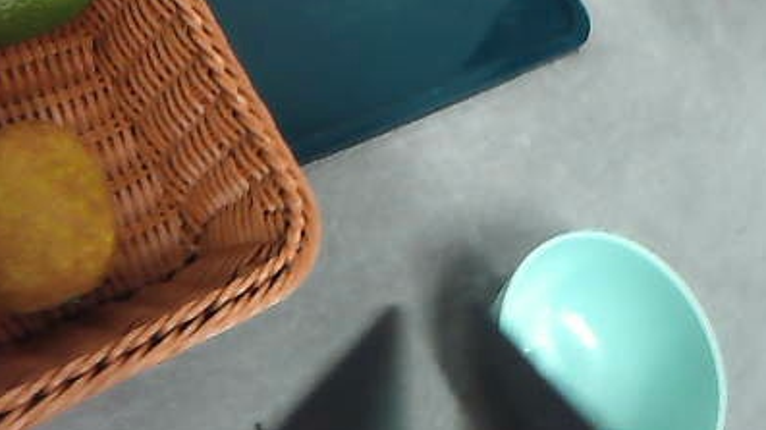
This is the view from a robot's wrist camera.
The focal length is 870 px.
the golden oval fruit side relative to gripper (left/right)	left
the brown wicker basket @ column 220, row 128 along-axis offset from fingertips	9.2 in
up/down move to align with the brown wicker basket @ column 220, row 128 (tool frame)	2.3 in down
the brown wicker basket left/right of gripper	left
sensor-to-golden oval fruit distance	12.3 in
